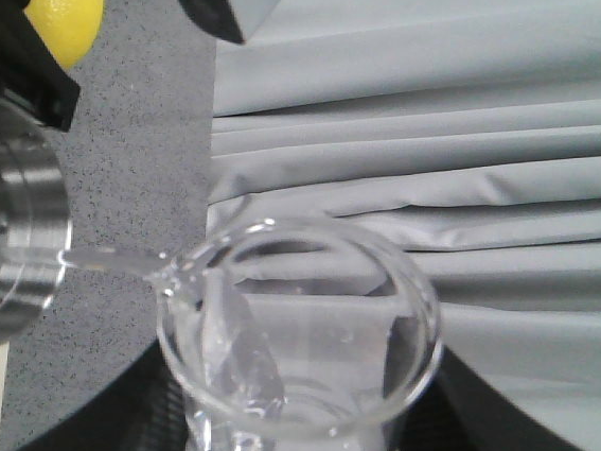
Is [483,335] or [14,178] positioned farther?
[483,335]

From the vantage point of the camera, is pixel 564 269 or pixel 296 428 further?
pixel 564 269

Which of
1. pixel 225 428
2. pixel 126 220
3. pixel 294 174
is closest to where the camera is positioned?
pixel 225 428

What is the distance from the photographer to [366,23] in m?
0.689

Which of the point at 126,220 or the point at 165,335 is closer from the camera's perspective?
the point at 165,335

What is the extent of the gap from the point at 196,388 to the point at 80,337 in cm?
36.3

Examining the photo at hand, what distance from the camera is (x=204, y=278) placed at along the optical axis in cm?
9.5

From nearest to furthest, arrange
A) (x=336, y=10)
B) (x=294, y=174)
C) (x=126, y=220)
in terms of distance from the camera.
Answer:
(x=126, y=220), (x=294, y=174), (x=336, y=10)

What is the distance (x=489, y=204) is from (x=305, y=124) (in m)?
0.244

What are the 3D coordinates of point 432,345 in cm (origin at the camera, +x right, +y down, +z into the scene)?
(2.5, 2.3, 10.0)

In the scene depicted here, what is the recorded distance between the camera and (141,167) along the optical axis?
509 mm

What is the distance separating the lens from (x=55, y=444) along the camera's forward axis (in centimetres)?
7.0

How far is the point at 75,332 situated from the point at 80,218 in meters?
0.090

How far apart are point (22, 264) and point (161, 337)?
0.129ft

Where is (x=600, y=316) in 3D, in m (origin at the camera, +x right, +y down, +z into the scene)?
(0.315, 0.096, 0.552)

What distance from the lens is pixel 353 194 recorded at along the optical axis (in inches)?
24.16

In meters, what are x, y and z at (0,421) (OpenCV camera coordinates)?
(-0.191, 0.125, 0.336)

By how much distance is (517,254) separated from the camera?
569mm

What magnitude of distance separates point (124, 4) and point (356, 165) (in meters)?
0.306

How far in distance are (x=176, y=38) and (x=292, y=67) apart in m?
0.159

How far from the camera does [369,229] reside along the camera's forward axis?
0.593m

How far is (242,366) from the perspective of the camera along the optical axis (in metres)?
0.103

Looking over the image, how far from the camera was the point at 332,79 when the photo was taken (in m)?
0.663
